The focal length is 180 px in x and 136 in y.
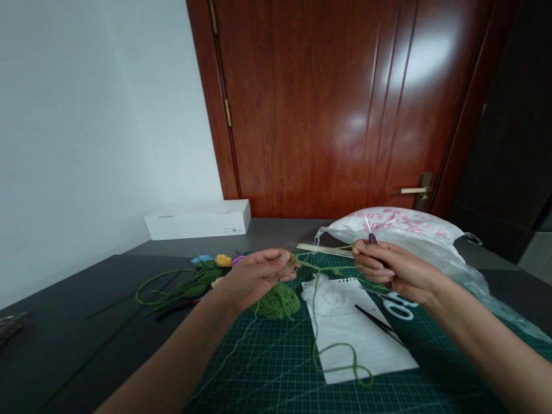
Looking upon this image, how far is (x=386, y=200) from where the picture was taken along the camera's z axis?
0.797m

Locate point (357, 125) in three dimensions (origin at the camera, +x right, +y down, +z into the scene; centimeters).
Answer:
(33.6, -45.2, 70.5)

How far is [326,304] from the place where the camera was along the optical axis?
1.215ft

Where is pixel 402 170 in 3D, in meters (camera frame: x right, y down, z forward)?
(0.560, -0.216, 0.732)

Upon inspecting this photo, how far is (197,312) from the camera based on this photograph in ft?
0.803

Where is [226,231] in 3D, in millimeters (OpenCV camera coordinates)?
(-189, 128, 752)

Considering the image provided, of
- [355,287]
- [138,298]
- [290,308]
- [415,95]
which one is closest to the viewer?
[290,308]

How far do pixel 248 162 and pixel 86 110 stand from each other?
2.234 feet

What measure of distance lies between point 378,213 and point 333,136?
1.621ft

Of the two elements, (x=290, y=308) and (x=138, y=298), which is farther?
(x=138, y=298)

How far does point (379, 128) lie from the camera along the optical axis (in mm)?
693

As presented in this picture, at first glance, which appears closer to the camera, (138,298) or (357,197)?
(138,298)

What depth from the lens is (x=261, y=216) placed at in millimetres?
991

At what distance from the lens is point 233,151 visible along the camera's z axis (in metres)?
0.863

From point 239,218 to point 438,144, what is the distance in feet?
2.983

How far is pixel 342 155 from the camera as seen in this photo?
76.6 cm

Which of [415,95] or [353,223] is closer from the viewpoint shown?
[353,223]

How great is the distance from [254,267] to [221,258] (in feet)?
0.995

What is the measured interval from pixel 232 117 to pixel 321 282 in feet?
2.863

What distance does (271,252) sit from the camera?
11.34 inches

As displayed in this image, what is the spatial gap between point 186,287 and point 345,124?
0.896m

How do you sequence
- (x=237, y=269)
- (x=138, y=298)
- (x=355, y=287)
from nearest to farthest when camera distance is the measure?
1. (x=237, y=269)
2. (x=355, y=287)
3. (x=138, y=298)

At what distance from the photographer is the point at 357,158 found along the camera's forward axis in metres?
0.757
